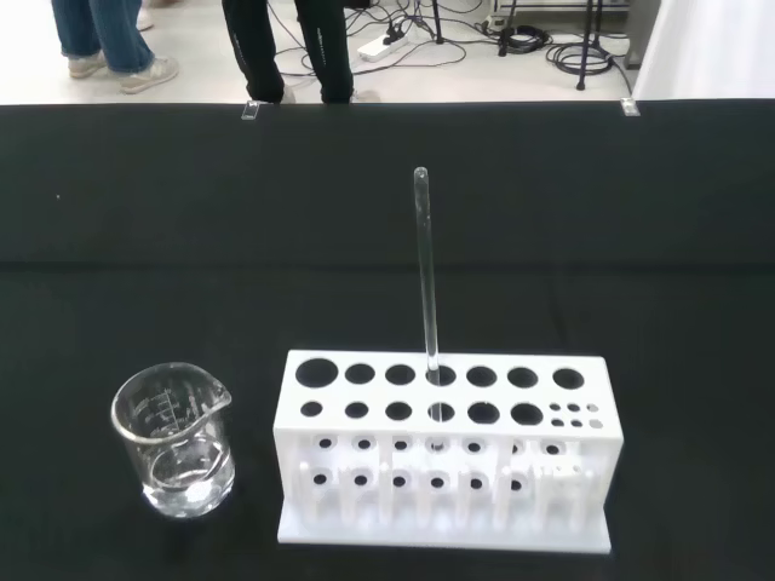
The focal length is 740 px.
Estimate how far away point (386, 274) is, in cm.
73.5
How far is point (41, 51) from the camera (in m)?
2.80
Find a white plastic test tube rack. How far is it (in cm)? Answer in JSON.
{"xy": [528, 430], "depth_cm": 48.0}
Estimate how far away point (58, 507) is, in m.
0.54
